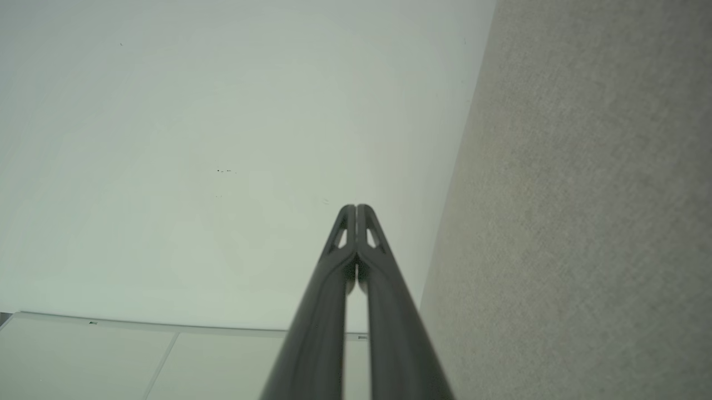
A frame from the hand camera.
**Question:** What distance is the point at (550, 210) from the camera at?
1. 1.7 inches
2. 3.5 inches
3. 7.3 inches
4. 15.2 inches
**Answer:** 3

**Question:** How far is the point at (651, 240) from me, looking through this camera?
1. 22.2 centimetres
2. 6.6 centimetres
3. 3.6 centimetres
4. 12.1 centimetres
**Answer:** 4

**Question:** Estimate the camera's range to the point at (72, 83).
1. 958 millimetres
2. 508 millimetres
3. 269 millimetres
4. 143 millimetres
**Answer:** 2

